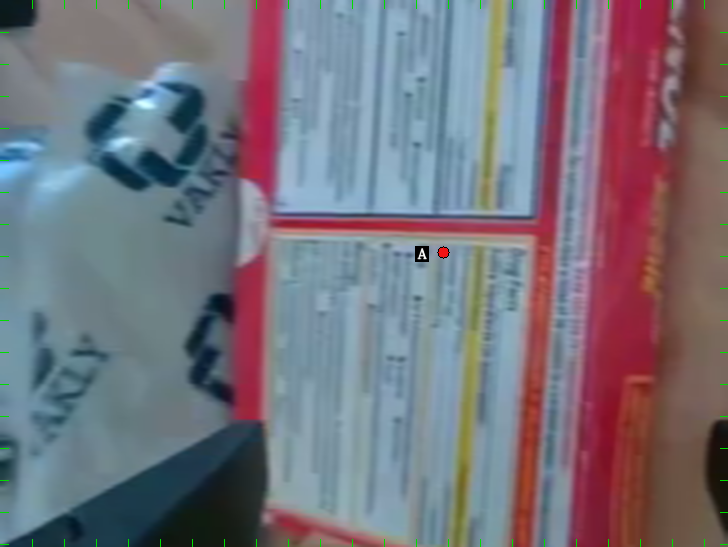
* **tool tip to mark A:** 3 cm
